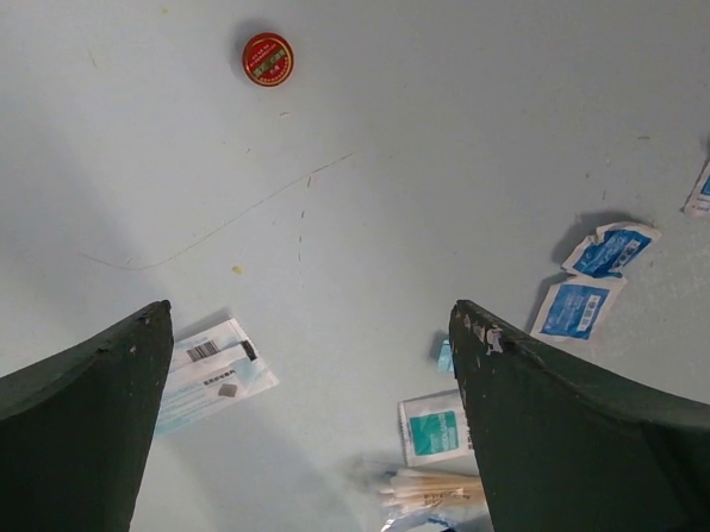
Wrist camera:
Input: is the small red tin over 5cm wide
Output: No.
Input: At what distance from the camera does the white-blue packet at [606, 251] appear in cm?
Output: 31.2cm.
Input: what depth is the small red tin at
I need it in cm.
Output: 25.6cm.
